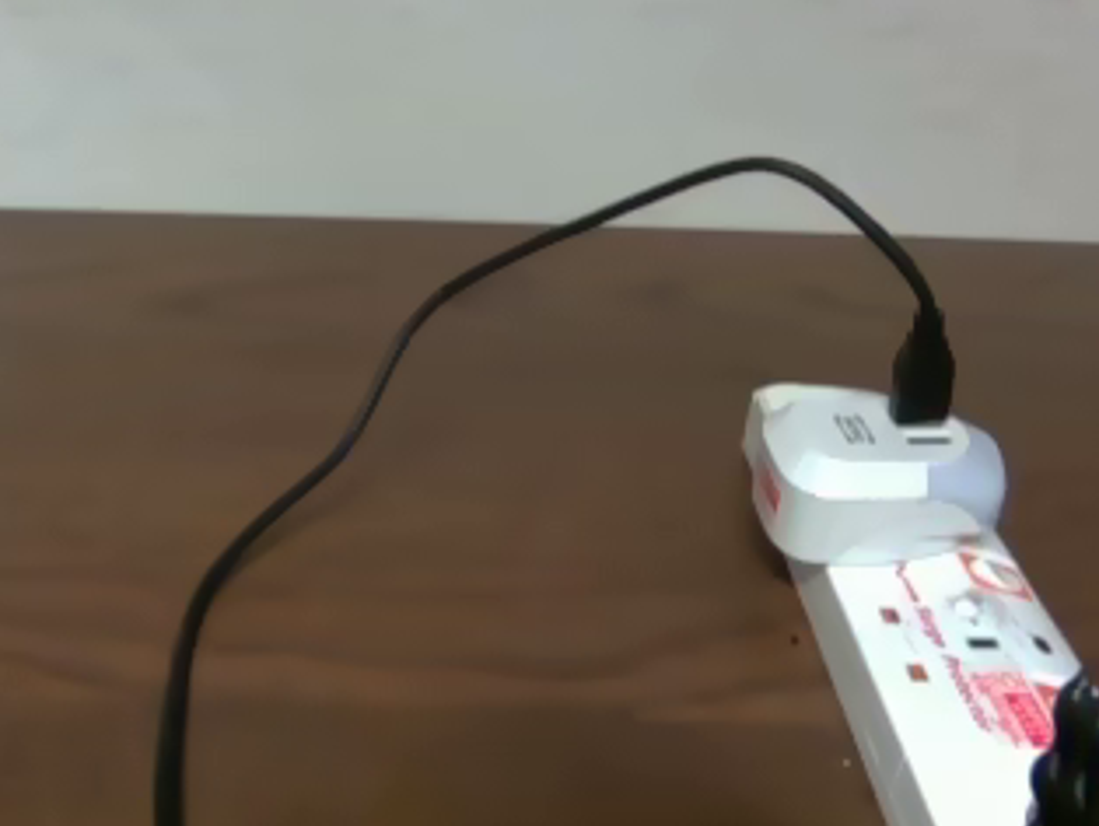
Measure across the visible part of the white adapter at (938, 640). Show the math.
True span: about 6.5 cm
Edges: (835, 683), (1036, 600)
Apparent span = sqrt((1036 - 835)^2 + (683 - 600)^2) = 217 px
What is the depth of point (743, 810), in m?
0.29
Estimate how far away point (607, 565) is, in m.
0.38
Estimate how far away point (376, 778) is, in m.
0.30
